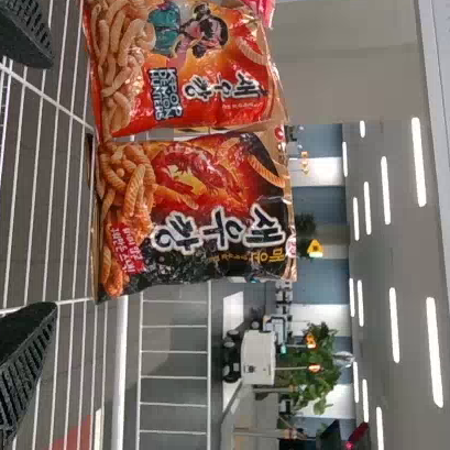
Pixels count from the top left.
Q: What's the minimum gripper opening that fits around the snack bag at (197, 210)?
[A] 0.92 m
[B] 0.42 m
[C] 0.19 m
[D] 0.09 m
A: [C]
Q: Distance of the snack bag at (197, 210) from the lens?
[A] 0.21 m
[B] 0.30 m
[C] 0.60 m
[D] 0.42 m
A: [D]
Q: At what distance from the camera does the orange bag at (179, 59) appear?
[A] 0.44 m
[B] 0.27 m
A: [A]
